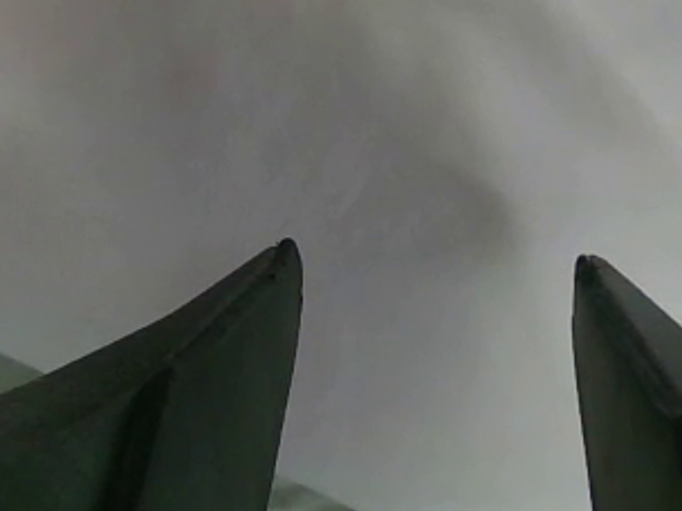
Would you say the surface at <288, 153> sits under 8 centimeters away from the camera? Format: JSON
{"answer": false}

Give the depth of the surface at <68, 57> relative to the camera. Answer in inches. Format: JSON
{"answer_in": 6.0}

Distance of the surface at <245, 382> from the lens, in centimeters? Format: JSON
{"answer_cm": 12.0}

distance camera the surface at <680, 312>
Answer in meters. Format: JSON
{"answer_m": 0.238}

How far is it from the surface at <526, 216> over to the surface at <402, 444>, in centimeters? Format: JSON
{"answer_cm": 6.6}

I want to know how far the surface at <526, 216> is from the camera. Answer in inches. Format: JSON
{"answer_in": 8.0}

